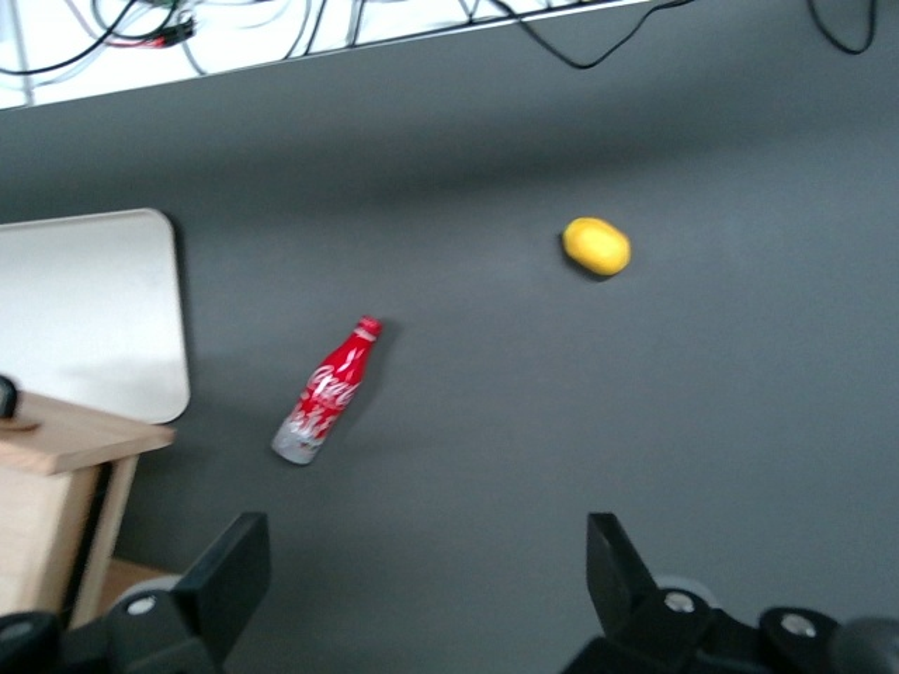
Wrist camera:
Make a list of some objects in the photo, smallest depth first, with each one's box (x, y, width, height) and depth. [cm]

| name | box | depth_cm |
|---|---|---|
| wooden box | [0, 393, 174, 233] | 41.9 |
| yellow lemon | [562, 218, 69, 57] | 63.3 |
| red coca-cola bottle | [271, 316, 111, 149] | 63.5 |
| white tray | [0, 209, 190, 214] | 68.8 |

